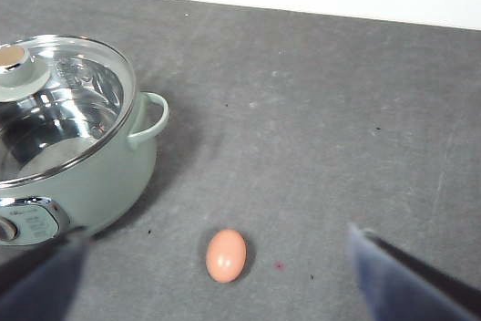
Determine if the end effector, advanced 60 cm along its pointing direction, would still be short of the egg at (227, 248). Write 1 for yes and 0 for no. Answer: 0
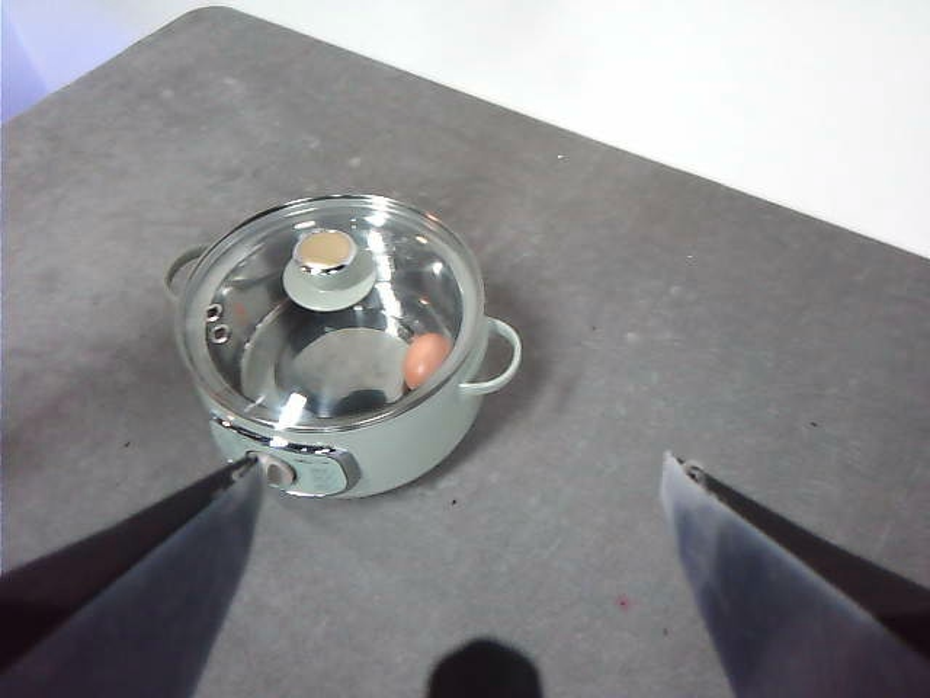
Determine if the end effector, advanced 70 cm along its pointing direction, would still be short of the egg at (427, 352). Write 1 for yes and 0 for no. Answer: 0
